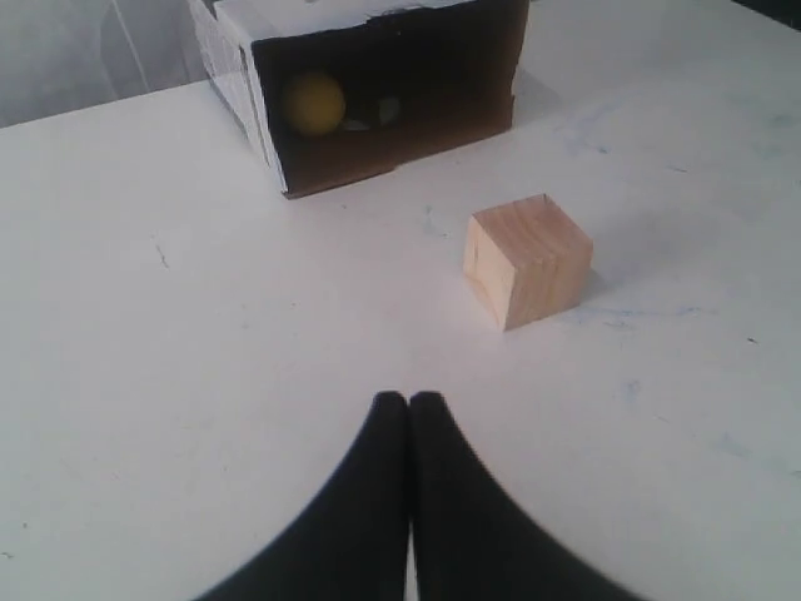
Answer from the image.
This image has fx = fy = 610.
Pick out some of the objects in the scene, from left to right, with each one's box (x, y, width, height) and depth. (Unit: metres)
- white cardboard box: [188, 0, 340, 197]; 0.561 m
- yellow ball: [282, 71, 63, 65]; 0.531 m
- wooden block: [464, 194, 129, 137]; 0.381 m

